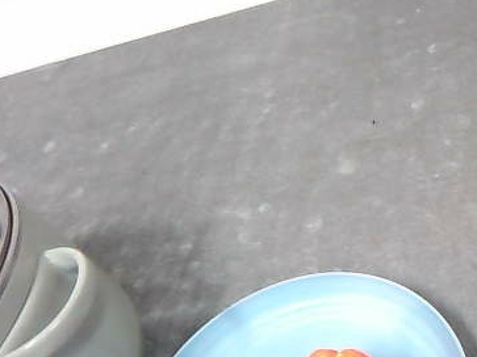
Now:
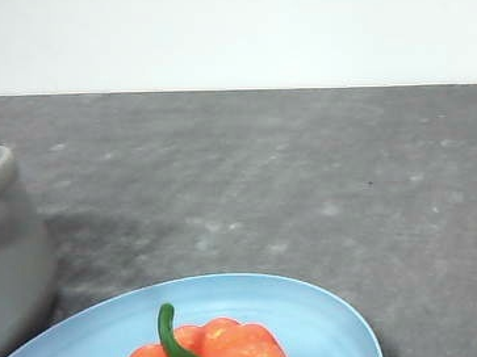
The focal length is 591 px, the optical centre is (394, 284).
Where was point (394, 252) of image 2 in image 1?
[425, 205]
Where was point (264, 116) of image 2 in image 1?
[235, 54]
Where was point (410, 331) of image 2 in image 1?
[466, 291]
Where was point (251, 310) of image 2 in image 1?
[320, 306]
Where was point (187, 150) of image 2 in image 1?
[177, 120]
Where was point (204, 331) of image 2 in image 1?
out of view
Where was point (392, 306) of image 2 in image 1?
[441, 267]
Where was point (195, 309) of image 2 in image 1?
[271, 316]
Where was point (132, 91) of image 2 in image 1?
[85, 51]
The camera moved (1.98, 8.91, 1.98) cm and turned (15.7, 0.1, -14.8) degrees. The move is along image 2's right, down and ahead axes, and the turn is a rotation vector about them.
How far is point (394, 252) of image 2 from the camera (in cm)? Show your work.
Same point in image 1: (425, 205)
Lens distortion: small
Corrected for the turn = (425, 205) rotated by (-15.7, -0.1, 14.8) degrees = (422, 377)
Parallax in y = 377 − 252 = 125 px
Pixels from centre = 377 − 284 = 93 px
Depth = (focal length × move down − pixels from centre × move ahead) / parallax = (591 × 8.91 − 93 × 1.98) / 125 = (5265.81 − 184.14) / 125 = 5081.67 / 125 = 40.7 cm
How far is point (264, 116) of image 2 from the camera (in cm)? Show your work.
Same point in image 1: (235, 54)
Lens distortion: small
Corrected for the turn = (235, 54) rotated by (-15.7, -0.1, 14.8) degrees = (285, 195)
Parallax in y = 195 − 116 = 79 px
Pixels from centre = 195 − 284 = -89 px
Depth = (focal length × move down − pixels from centre × move ahead) / parallax = (591 × 8.91 − (-89) × 1.98) / 79 = (5265.81 − (-176.22)) / 79 = 5442.03 / 79 = 68.9 cm
